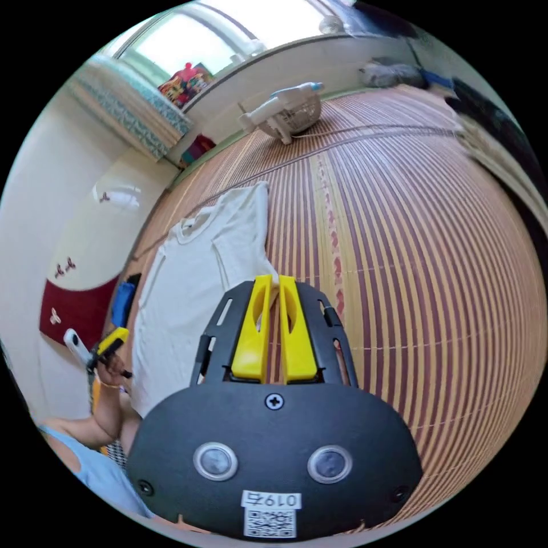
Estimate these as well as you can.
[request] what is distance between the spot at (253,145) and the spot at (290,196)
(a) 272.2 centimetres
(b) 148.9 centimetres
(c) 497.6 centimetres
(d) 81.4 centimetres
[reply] d
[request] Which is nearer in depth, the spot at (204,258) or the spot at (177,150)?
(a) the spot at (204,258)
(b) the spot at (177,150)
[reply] a
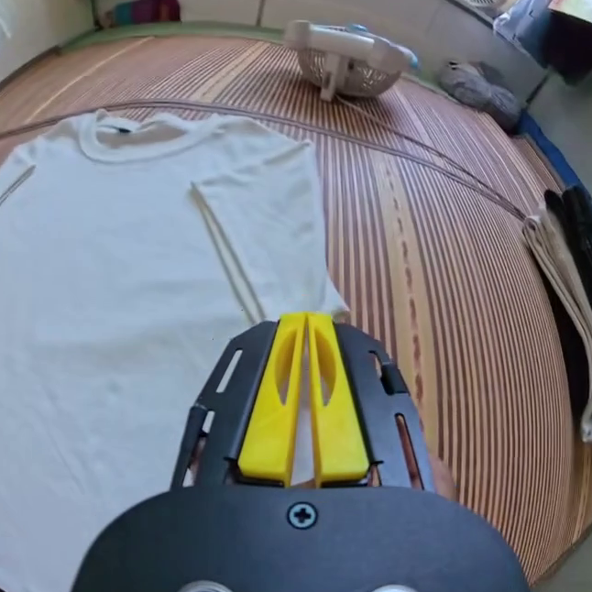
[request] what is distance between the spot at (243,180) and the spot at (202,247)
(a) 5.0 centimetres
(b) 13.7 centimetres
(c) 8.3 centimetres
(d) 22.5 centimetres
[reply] b
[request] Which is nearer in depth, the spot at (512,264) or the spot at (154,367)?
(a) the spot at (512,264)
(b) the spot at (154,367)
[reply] b
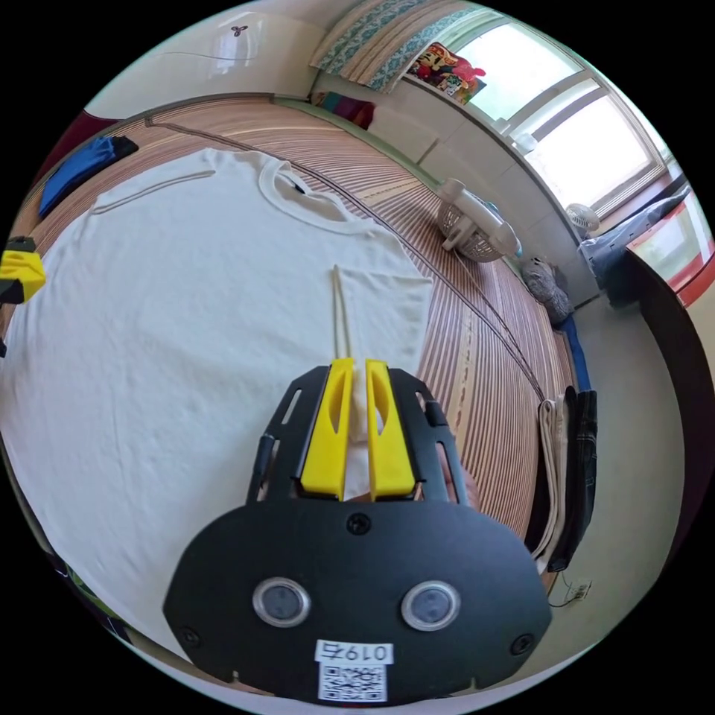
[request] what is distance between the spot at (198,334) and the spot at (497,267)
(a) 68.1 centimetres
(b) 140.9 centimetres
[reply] b
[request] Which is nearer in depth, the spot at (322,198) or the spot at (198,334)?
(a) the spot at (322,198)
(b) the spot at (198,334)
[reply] b
